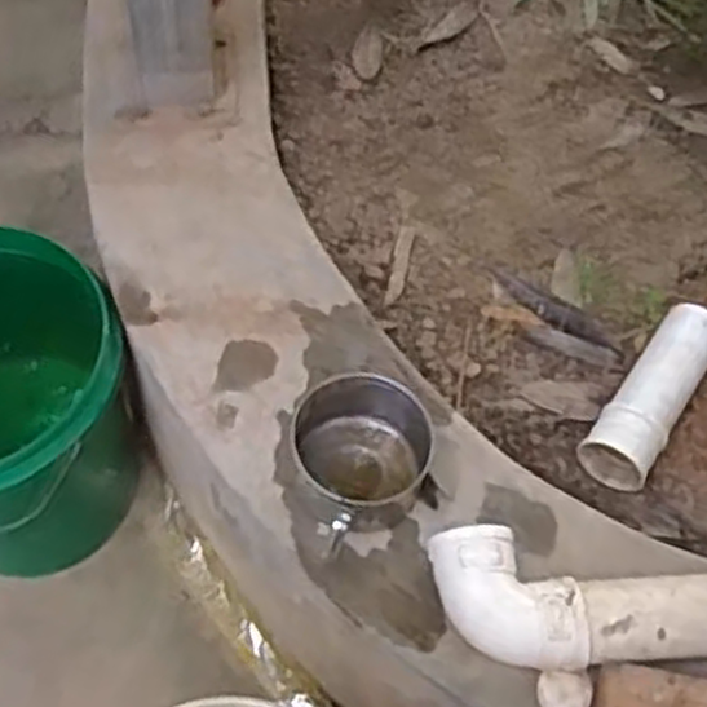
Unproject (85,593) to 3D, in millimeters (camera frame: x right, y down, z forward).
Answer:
(-350, 314, 1349)

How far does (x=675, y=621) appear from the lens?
960 mm

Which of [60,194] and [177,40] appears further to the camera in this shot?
[60,194]

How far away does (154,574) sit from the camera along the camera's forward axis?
1374 mm

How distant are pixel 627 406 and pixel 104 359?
0.615 m

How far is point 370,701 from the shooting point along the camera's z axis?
3.778ft

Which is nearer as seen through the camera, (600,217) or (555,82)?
(600,217)

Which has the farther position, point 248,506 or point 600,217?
point 600,217

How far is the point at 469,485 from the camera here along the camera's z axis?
109.2 cm

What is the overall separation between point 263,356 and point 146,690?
1.631ft

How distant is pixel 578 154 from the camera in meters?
1.576

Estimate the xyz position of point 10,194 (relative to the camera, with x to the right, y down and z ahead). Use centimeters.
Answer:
(-60.9, -28.2, 179.3)

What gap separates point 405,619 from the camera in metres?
1.021

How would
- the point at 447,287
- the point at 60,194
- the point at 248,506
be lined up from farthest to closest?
the point at 60,194
the point at 447,287
the point at 248,506

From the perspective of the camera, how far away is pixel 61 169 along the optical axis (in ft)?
6.002

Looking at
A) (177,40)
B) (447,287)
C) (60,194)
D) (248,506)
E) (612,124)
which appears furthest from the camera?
(60,194)

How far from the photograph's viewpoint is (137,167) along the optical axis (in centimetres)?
128.9

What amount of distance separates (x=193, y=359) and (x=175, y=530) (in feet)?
1.307

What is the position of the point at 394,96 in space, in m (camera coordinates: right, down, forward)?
(0.065, -0.402, 1.595)

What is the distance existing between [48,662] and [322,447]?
0.518 metres

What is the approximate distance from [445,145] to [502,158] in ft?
0.285

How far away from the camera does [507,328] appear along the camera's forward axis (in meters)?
1.352

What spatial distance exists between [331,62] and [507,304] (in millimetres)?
528
